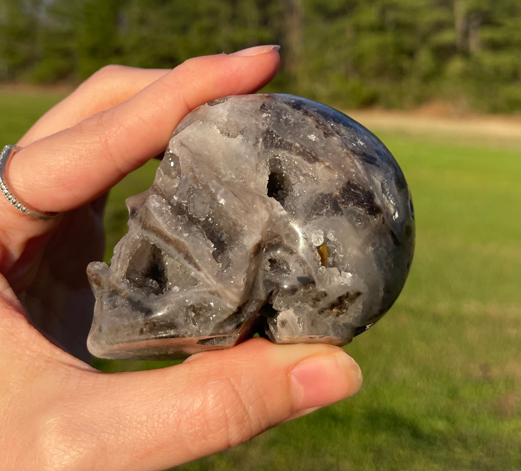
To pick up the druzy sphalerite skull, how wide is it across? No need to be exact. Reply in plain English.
Close to 6 cm.
